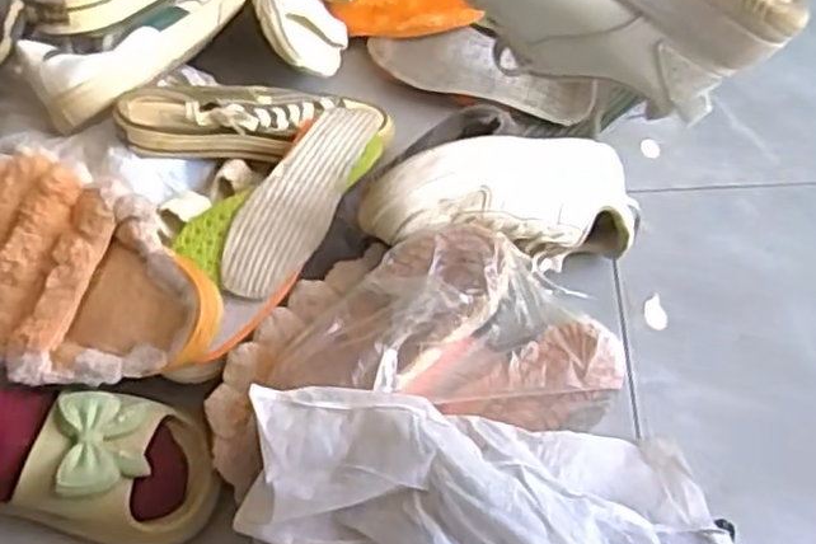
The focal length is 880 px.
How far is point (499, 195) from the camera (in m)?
0.697
